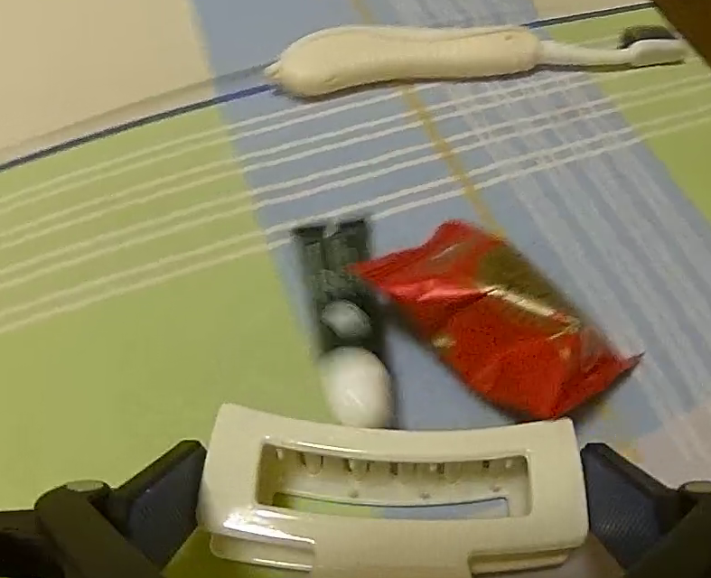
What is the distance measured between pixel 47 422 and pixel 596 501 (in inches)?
5.88

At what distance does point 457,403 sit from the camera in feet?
0.605

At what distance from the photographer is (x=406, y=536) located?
129 millimetres

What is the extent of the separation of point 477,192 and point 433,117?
3.9 centimetres

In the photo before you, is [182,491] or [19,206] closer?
[182,491]

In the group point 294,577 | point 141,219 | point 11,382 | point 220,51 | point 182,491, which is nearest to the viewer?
point 182,491

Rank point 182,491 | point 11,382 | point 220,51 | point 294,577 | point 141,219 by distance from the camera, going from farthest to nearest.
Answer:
point 220,51 → point 141,219 → point 11,382 → point 294,577 → point 182,491

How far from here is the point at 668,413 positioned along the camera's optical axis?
0.180 m

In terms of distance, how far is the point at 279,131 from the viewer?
24.0 cm

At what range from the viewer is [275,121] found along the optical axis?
0.796 ft

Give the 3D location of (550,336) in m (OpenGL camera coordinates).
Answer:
(0.050, -0.012, -0.167)

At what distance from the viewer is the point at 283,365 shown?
191 millimetres

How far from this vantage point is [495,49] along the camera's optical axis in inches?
9.84

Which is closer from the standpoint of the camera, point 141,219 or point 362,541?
point 362,541

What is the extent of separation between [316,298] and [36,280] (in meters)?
0.095

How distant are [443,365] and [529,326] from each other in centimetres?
3.2

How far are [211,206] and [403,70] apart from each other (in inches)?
3.56

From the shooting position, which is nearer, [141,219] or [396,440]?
[396,440]

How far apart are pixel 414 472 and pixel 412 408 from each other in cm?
4.1

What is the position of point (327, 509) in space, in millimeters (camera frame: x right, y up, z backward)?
(-7, -49, -146)

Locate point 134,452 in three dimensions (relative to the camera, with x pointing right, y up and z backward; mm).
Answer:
(-62, -45, -177)

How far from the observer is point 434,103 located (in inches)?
9.77

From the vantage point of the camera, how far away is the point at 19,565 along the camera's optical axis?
8.8 cm
